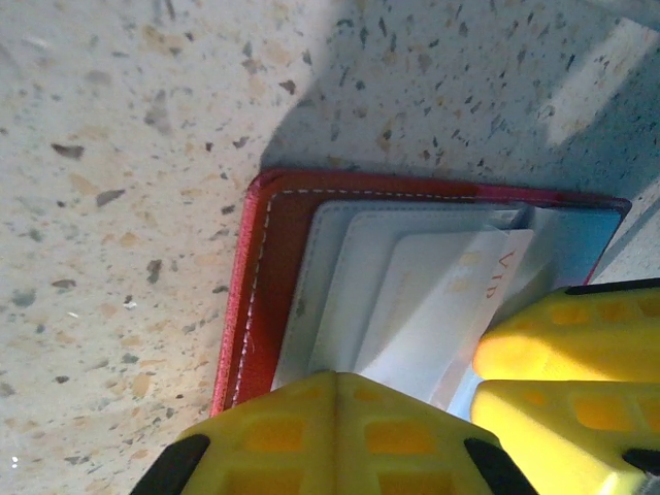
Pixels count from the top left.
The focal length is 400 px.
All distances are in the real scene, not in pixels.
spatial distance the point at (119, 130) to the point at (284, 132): 24 millimeters
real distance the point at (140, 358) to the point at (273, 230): 33 millimeters
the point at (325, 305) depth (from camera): 82 millimeters
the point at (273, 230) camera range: 68 millimeters
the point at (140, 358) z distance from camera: 71 millimeters
